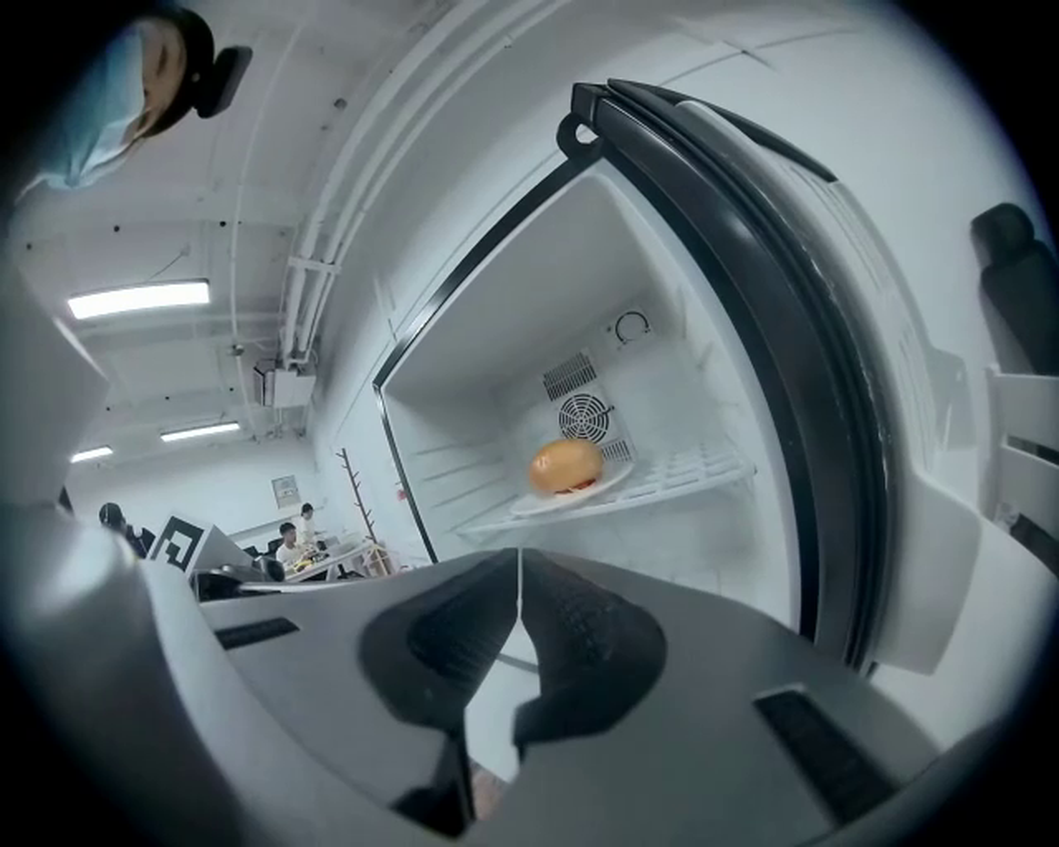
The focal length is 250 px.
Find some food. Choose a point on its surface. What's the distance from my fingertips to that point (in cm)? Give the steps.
Where the fingertips would meet: at (508, 543), depth ≈ 10.7 cm
Food: at (565, 465), depth ≈ 27.3 cm
Ahead = object depth - fingertip depth = 27.3 - 10.7 = 16.6 cm
Right of the fingertips ≈ 5.2 cm
Down from the fingertips ≈ -0.9 cm
Straight-line distance = √(ahead² + right² + down²) = √(16.6² + 5.2² + (-0.9)²) = 17.4 cm
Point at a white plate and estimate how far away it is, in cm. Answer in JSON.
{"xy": [601, 483], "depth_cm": 24.4}
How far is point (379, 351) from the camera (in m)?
1.651
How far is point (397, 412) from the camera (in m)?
0.346
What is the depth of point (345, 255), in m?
1.306
